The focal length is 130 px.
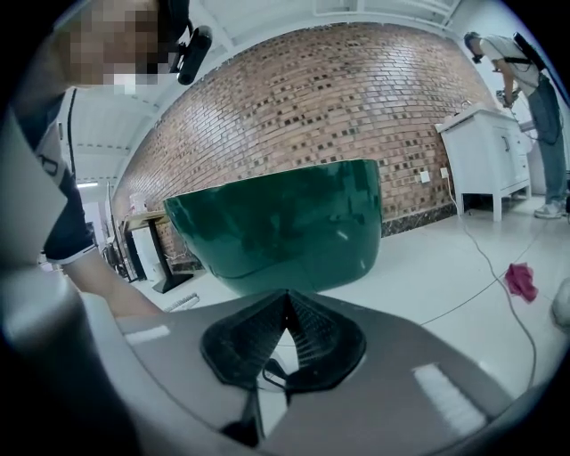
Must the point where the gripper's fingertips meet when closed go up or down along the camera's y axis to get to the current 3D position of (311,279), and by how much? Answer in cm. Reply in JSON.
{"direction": "down", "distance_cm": 17.9}

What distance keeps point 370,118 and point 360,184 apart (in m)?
0.854

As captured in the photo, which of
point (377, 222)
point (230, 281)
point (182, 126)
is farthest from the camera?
point (182, 126)

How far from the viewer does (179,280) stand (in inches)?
45.14

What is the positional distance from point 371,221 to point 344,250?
0.168 metres

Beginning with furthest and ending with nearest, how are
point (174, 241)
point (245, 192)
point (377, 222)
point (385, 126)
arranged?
1. point (174, 241)
2. point (385, 126)
3. point (377, 222)
4. point (245, 192)

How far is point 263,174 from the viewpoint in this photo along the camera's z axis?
108.0cm

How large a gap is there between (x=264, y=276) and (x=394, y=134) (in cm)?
134.1

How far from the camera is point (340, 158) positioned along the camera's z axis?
91.6cm

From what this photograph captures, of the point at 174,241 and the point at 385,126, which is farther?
the point at 174,241

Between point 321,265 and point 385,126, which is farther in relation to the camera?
point 385,126

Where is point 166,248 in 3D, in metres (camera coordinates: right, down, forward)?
(-1.890, 0.362, 1.665)

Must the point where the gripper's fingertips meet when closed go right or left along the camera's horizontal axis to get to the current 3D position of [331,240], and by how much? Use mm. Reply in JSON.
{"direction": "right", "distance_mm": 176}

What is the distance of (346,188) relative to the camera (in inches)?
17.69

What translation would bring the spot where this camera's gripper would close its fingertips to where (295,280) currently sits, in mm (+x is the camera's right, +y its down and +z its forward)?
(40, 182, 450)

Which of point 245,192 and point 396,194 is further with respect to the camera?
point 396,194

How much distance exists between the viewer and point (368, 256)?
54.8cm

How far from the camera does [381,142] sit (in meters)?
0.809

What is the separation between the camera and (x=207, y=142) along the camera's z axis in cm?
114.7

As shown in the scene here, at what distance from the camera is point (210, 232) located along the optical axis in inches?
19.96

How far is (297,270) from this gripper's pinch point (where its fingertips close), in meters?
0.455

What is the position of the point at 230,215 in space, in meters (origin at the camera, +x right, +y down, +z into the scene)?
(-0.212, -0.039, 0.475)

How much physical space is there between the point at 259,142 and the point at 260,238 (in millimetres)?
935

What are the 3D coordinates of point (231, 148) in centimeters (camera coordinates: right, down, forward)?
(-52.6, -72.1, 110.3)

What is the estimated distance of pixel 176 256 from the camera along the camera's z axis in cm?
160.0

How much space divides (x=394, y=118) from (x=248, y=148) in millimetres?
1262

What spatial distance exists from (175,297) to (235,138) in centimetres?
150.1
